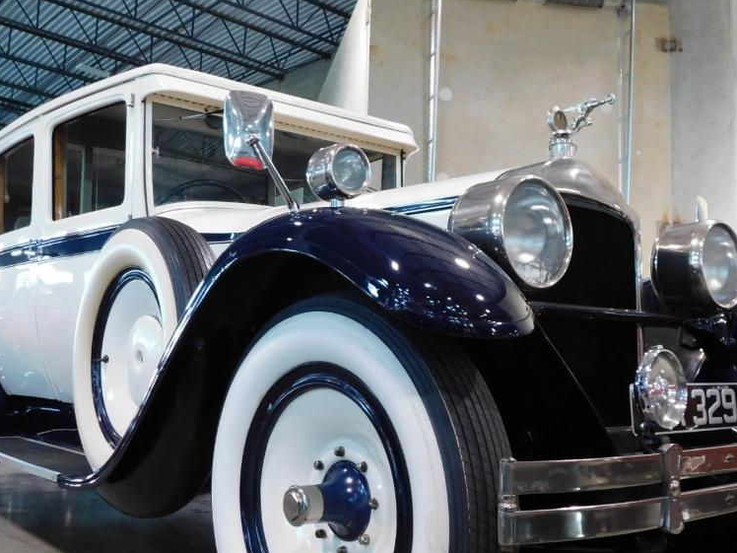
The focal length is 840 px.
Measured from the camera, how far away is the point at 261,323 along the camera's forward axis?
7.44ft

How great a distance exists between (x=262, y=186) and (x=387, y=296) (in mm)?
2031

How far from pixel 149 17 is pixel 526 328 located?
1373 centimetres

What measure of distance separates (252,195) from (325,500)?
1.93 meters

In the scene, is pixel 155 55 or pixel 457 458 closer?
pixel 457 458

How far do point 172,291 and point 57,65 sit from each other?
14829 millimetres

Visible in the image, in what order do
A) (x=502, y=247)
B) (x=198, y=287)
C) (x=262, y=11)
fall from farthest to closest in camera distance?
(x=262, y=11), (x=198, y=287), (x=502, y=247)

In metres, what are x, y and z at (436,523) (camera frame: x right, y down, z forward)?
(0.12, 0.44, 1.48)

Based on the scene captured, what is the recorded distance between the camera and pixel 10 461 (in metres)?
2.95

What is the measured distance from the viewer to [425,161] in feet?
30.1

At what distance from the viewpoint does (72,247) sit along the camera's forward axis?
335 centimetres

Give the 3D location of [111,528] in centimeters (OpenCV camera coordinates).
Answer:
(-110, 108, 353)

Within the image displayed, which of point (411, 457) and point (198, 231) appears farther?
point (198, 231)

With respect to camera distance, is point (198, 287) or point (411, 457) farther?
point (198, 287)

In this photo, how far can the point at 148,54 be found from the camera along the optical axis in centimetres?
1534

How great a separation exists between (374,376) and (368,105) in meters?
7.66

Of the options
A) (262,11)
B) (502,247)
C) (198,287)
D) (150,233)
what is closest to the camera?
(502,247)

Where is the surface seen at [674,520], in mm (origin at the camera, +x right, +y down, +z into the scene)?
(596, 476, 1618)

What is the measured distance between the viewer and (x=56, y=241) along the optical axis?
345 cm

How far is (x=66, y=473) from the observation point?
8.55 feet

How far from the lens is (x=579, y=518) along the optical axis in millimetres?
1480

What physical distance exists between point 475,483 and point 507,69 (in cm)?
851

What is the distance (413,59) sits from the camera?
929 centimetres
